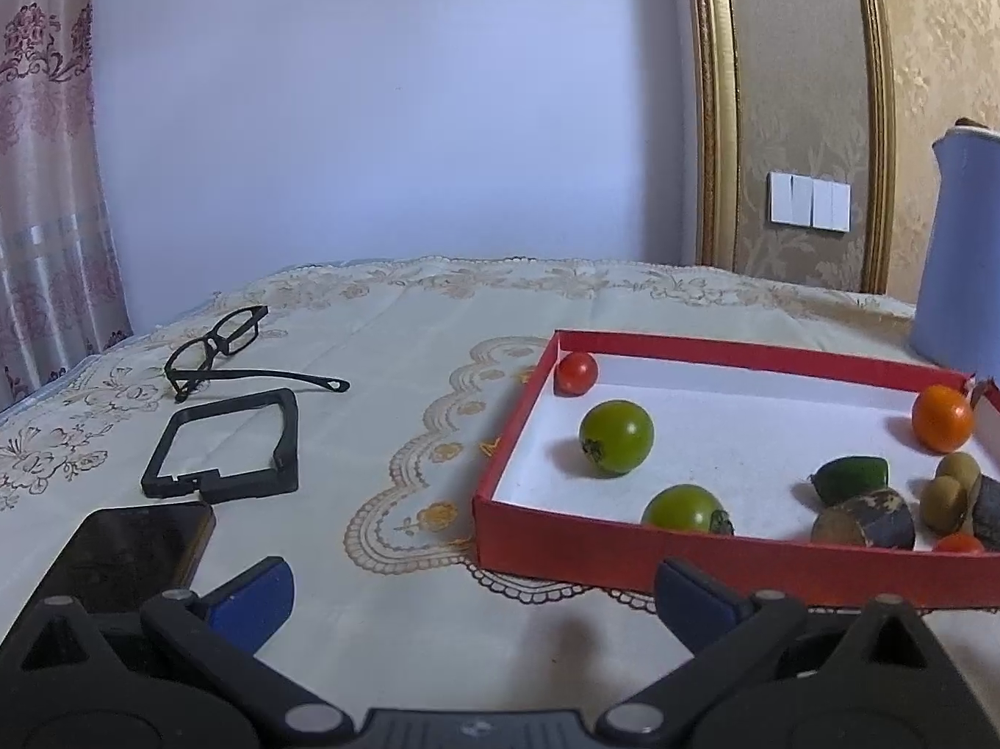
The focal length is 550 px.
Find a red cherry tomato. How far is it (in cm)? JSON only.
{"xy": [578, 366], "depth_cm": 32.5}
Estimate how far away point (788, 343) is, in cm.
40.8
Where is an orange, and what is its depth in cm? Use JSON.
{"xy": [941, 413], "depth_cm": 23.4}
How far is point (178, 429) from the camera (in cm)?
32.7
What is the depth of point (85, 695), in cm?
5.5
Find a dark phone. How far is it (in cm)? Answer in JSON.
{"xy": [125, 555], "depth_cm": 20.3}
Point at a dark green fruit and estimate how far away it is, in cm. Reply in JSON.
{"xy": [615, 429], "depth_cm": 24.2}
